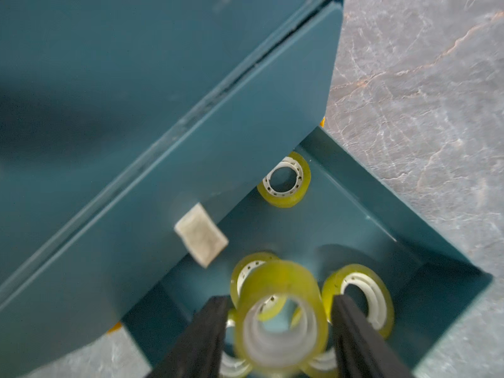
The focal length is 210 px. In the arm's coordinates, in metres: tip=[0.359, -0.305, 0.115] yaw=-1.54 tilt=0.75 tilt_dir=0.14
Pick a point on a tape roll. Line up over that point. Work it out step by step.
Tape roll: at (286, 200)
Where the gripper would land: (286, 278)
Offset right in the image ≈ 0.002 m
Offset up in the image ≈ 0.063 m
Image right, in the arm's axes = (cos(yaw), sin(yaw)) = (cos(-1.54), sin(-1.54)) = (0.031, -1.000)
Image up, in the arm's axes = (-sin(yaw), cos(yaw)) = (1.000, 0.031)
Move = offset right * image right + offset up * image up = 0.002 * (0.031, -1.000) + 0.063 * (1.000, 0.031) = (0.063, 0.000) m
Goal = tip + move = (0.359, -0.305) + (0.063, 0.000) = (0.422, -0.305) m
Distance to move = sqrt(0.063^2 + 0.000^2) = 0.063 m
Lined up already (within 0.02 m)? 0.063 >= 0.02, so no
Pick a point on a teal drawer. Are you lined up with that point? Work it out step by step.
Teal drawer: at (351, 222)
Where the gripper would land: (286, 278)
Offset right in the image ≈ 0.060 m
Offset up in the image ≈ 0.045 m
Image right, in the arm's axes = (cos(yaw), sin(yaw)) = (cos(-1.54), sin(-1.54)) = (0.031, -1.000)
Image up, in the arm's axes = (-sin(yaw), cos(yaw)) = (1.000, 0.031)
Move = offset right * image right + offset up * image up = 0.060 * (0.031, -1.000) + 0.045 * (1.000, 0.031) = (0.047, -0.059) m
Goal = tip + move = (0.359, -0.305) + (0.047, -0.059) = (0.406, -0.364) m
Distance to move = sqrt(0.047^2 + (-0.059)^2) = 0.075 m
Lined up (within 0.02 m)? 0.075 >= 0.02, so no
